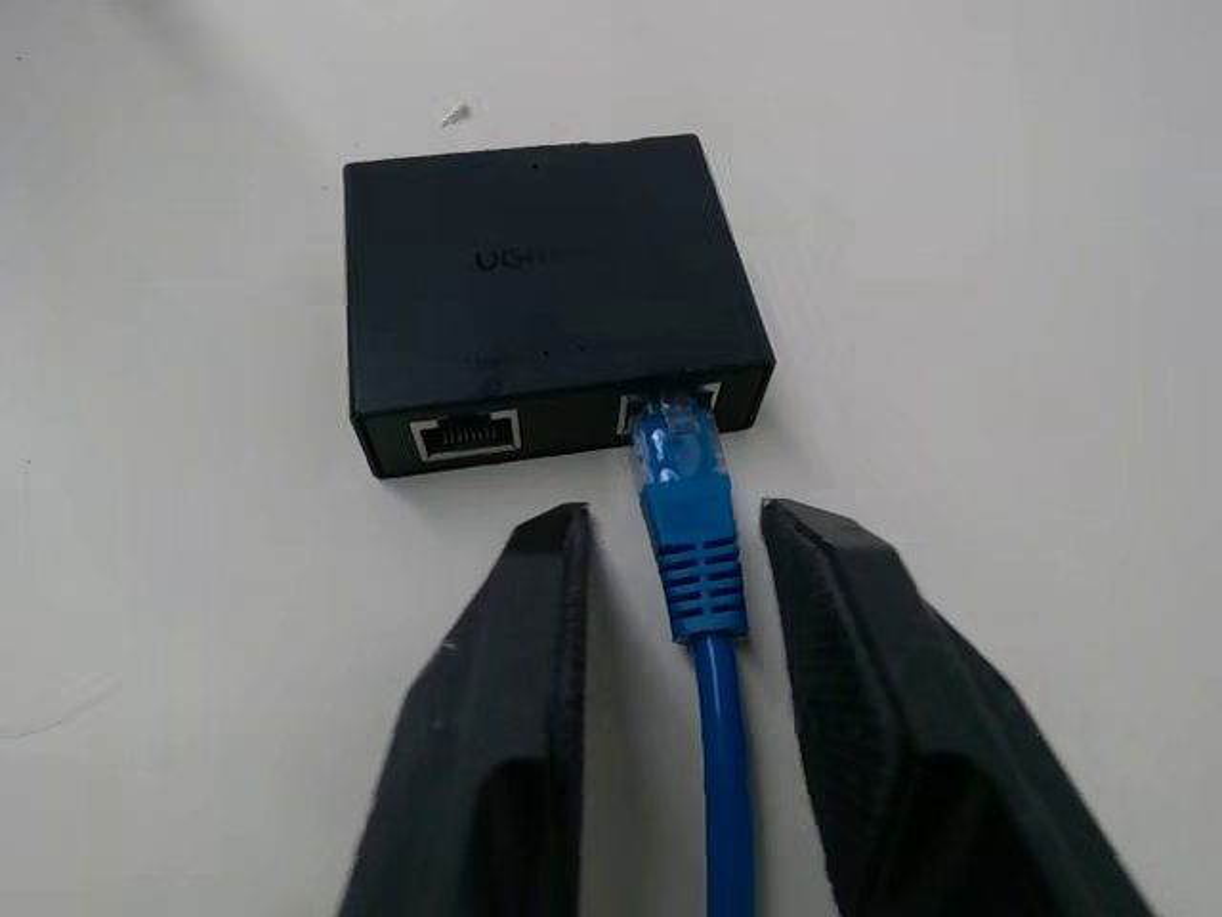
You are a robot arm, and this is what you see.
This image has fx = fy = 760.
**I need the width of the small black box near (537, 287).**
5.7 centimetres

